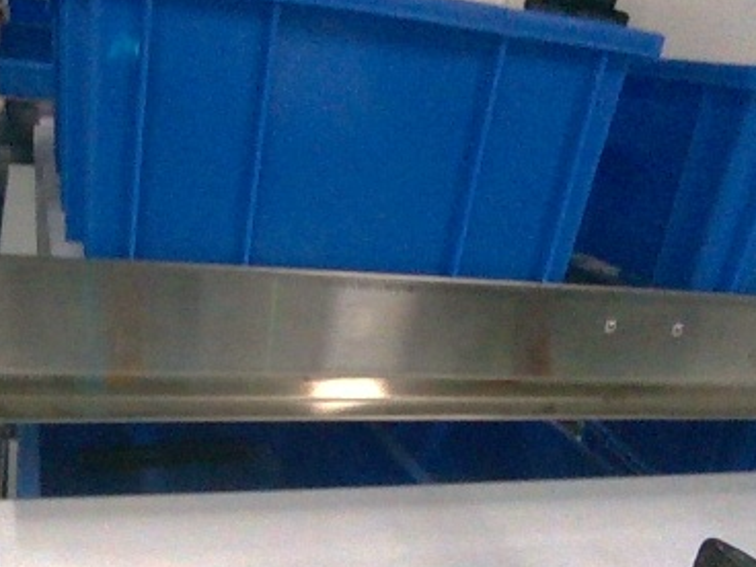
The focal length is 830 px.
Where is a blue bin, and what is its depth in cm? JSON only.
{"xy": [257, 116], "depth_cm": 45.2}
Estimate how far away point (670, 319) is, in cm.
57.4
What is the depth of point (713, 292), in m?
0.59
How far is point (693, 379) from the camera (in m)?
0.61
